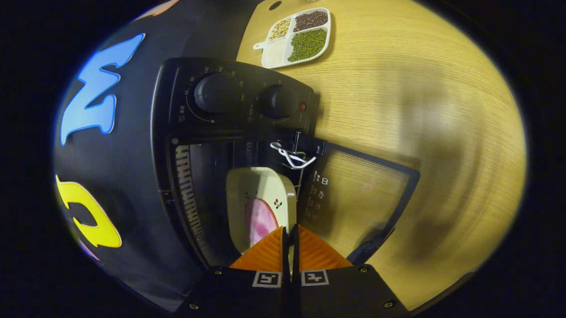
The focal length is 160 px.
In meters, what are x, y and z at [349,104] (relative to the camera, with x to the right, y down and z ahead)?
(0.075, -0.072, 0.161)

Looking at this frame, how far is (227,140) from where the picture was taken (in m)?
0.128

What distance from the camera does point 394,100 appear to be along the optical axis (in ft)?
0.401

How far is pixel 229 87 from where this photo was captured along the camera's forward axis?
0.100 meters

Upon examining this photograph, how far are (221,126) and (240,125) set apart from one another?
0.017 m

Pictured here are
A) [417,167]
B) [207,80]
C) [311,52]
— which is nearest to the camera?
[207,80]

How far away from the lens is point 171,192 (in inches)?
4.10

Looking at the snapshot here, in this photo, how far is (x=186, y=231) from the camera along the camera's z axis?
123 mm

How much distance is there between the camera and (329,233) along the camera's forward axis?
0.613 feet

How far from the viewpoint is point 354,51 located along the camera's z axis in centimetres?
13.7

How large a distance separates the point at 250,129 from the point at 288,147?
2.45 inches

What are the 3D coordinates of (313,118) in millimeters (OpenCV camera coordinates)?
(40, -60, 197)

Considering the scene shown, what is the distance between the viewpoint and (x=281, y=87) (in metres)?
0.134

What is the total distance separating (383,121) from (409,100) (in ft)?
0.137

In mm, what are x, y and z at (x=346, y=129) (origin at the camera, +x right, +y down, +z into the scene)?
(73, -39, 170)

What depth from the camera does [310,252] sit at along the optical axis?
0.090 metres

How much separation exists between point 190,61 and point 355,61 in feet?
0.567

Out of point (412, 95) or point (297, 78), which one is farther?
point (297, 78)

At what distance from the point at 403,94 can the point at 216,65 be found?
0.172 meters

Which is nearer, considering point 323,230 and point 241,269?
point 241,269

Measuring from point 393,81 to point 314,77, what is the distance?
0.106 m

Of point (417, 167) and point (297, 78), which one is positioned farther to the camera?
point (297, 78)

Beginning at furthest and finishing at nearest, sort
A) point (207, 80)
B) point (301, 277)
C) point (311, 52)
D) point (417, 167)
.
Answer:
point (311, 52) → point (417, 167) → point (207, 80) → point (301, 277)
